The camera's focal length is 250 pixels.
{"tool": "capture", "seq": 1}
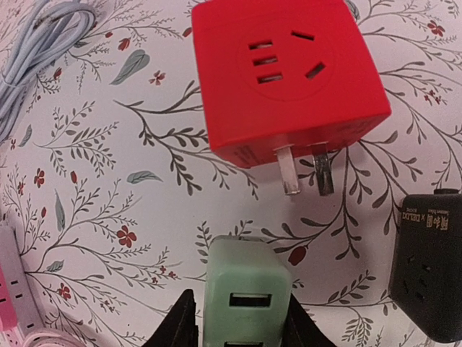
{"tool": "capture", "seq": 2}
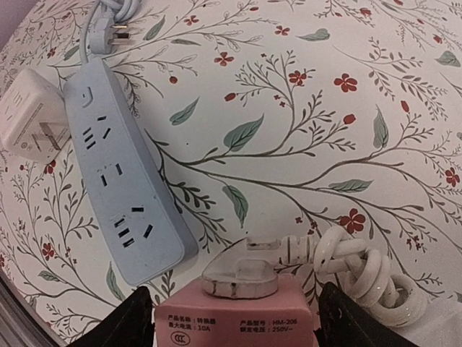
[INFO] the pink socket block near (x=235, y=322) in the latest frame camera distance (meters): 0.074
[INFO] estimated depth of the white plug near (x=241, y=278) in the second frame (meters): 0.088
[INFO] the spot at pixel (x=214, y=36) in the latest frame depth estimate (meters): 0.184
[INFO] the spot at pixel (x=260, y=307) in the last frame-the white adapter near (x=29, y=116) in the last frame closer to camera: spot at pixel (x=260, y=307) in the last frame
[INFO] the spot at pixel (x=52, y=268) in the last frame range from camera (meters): 0.157
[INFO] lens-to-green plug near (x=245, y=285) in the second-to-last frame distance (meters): 0.068
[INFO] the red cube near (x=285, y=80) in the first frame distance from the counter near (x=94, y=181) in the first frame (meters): 0.139
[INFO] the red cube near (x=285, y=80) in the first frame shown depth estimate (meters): 0.069
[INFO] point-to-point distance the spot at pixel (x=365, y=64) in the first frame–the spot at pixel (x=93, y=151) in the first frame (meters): 0.164
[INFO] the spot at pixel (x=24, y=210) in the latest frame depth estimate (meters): 0.176
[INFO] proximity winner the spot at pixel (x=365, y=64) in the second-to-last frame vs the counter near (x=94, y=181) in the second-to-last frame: spot at pixel (x=365, y=64) in the second-to-last frame
